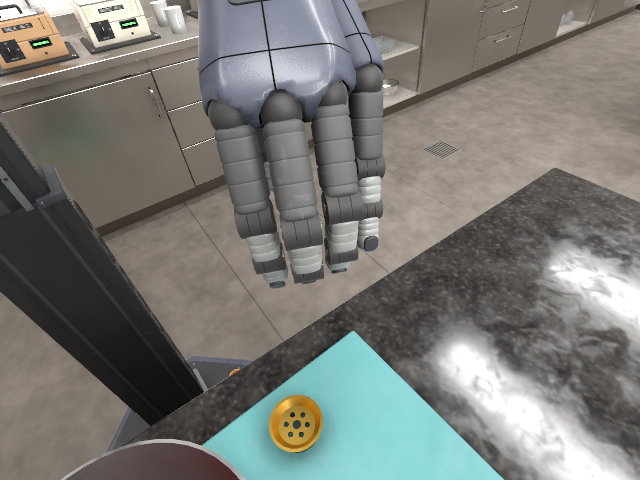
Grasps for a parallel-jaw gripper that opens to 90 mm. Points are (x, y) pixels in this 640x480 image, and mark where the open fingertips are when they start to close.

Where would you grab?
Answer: [[263, 444], [331, 412]]

